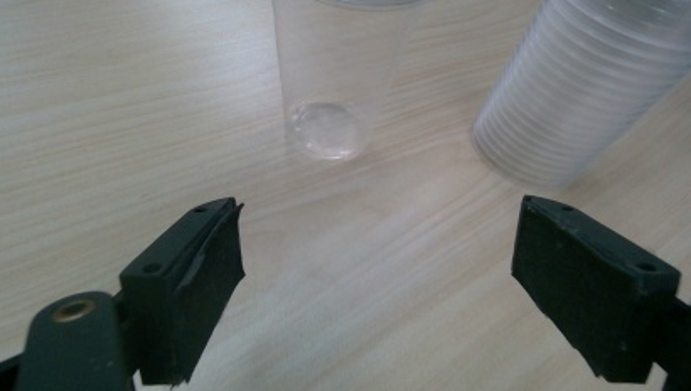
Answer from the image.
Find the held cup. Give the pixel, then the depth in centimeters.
not in the image

Determine whether pixel (466,69) is positioned farther from the camera than pixel (538,344). Answer yes or no.
yes

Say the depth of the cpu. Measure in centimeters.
not in view

Please report the distance between the lens and the single cup. Measure in centimeters.
roughly 15.2 centimeters

